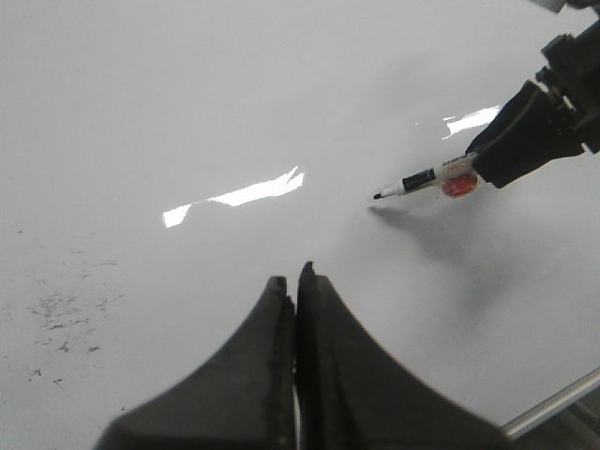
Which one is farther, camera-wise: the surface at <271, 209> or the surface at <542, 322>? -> surface at <542, 322>
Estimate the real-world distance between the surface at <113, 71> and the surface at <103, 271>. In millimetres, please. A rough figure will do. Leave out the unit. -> 159
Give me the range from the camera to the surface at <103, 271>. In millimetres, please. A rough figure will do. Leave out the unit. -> 355
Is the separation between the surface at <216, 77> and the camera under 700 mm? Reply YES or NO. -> YES.
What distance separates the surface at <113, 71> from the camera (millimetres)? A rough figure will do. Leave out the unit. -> 372
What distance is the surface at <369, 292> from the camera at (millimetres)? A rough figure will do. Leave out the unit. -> 425
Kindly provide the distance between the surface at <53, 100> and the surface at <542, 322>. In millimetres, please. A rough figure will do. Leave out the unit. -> 496
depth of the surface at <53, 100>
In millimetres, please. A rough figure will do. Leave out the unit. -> 356
